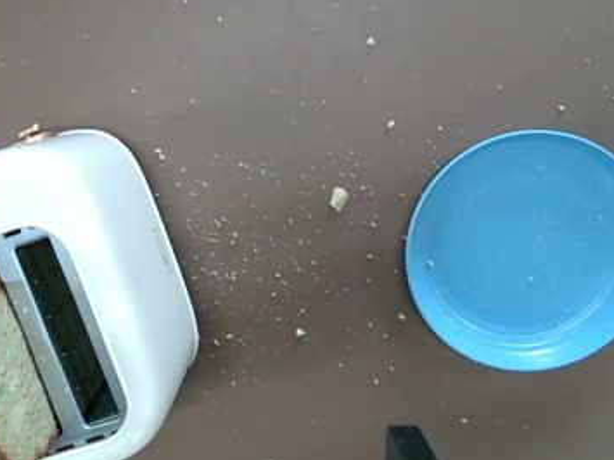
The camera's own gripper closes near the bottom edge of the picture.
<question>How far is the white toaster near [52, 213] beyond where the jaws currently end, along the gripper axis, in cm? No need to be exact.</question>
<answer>Approximately 26 cm.</answer>
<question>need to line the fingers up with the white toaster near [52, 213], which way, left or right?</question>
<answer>I'd say left.</answer>
